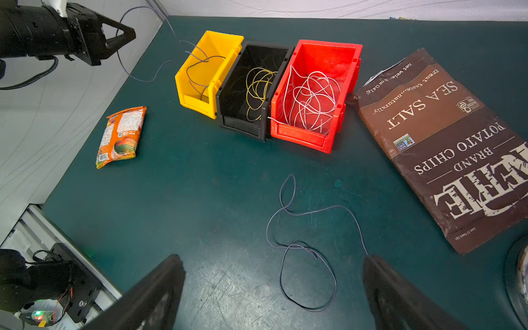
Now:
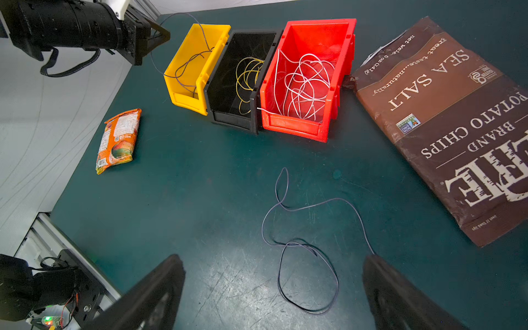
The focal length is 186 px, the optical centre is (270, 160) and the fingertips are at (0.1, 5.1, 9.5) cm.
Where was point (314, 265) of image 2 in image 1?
[314, 266]
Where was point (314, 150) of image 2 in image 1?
[317, 159]
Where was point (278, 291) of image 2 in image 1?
[279, 290]
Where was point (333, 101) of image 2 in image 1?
[339, 117]
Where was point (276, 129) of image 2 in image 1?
[283, 138]
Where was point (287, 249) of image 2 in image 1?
[289, 250]
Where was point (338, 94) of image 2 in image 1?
[344, 111]
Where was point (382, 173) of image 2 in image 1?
[379, 185]
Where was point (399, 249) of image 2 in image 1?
[392, 254]
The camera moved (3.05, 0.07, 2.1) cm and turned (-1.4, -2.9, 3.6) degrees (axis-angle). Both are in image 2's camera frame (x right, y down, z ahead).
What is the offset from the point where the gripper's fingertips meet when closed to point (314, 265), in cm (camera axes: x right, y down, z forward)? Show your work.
Match in image 1: (314, 266)
Lens distortion: small
Corrected for the turn = (314, 266) rotated by (1.4, 2.9, -3.6) degrees = (330, 258)
Parallax in x = 330 - 314 = 16 px
Pixels from centre = 330 - 270 = 60 px
Depth = (focal length * move right - pixels from centre * move ahead) / parallax = (186 * 3.05 - 60 * 2.1) / 16 = (567.3 - 126) / 16 = 441.3 / 16 = 27.6 cm
Right of the camera: about 6.5 cm
Down from the camera: about 14.6 cm
Offset = (right, down, depth) - fingertips = (6.5, 14.6, 27.6) - (0.1, 5.1, 9.5) = (6.4, 9.5, 18.1) cm
Between the fingers? no
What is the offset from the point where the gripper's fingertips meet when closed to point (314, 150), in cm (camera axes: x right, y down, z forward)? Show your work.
Match in image 1: (317, 159)
Lens distortion: small
Corrected for the turn = (317, 159) rotated by (1.4, 2.9, -3.6) degrees = (327, 151)
Parallax in x = 327 - 314 = 13 px
Pixels from centre = 327 - 270 = 57 px
Depth = (focal length * move right - pixels from centre * move ahead) / parallax = (186 * 3.05 - 57 * 2.1) / 13 = (567.3 - 119.7) / 13 = 447.6 / 13 = 34.4 cm
Right of the camera = (x - centre x) * depth / focal length = (314 - 270) * 34.4 / 186 = 8.1 cm
Down from the camera = (y - centre y) * depth / focal length = (150 - 160) * 34.4 / 186 = -1.8 cm
Offset = (right, down, depth) - fingertips = (8.1, -1.8, 34.4) - (0.1, 5.1, 9.5) = (8.0, -6.9, 24.9) cm
Between the fingers? no
